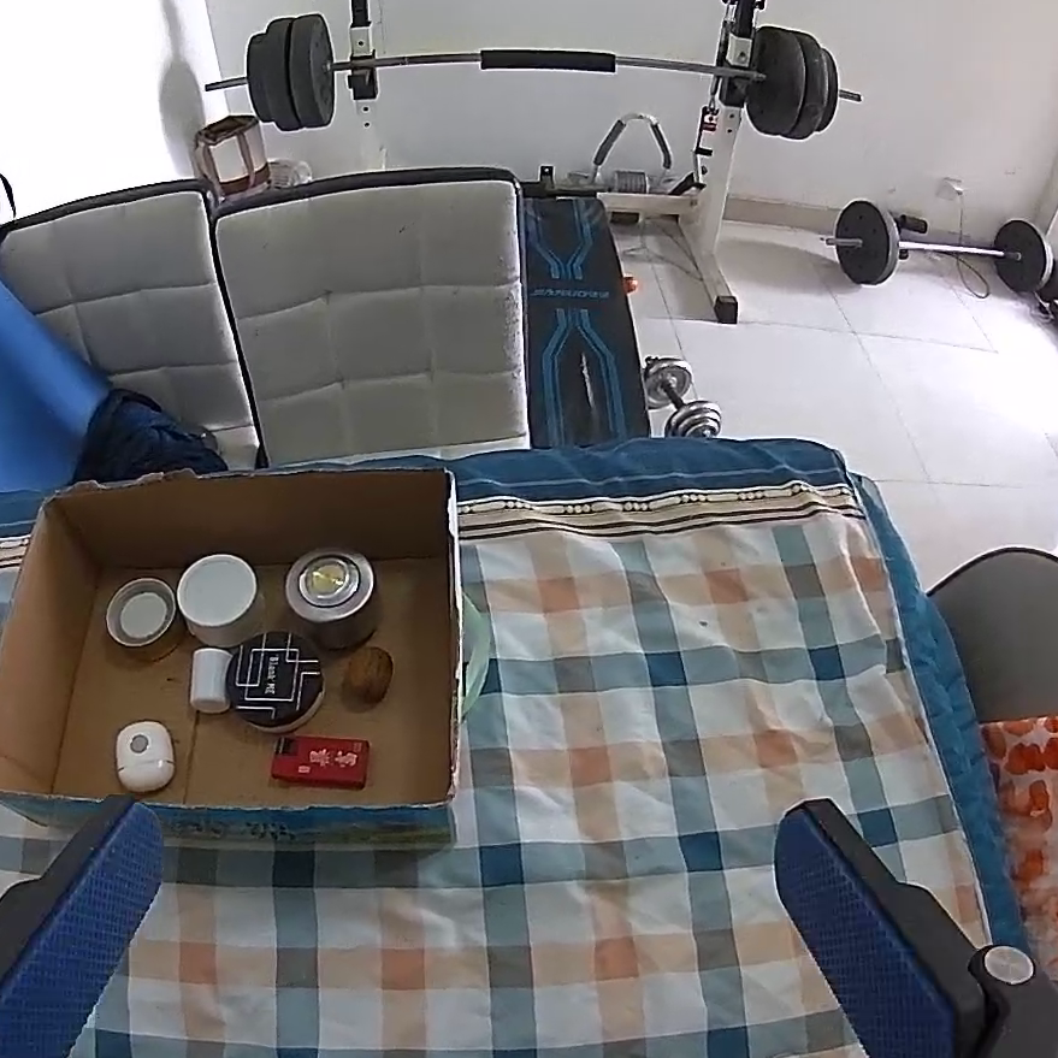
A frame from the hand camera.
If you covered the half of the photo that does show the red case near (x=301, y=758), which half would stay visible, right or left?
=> right
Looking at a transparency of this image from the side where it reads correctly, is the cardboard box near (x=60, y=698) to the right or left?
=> left
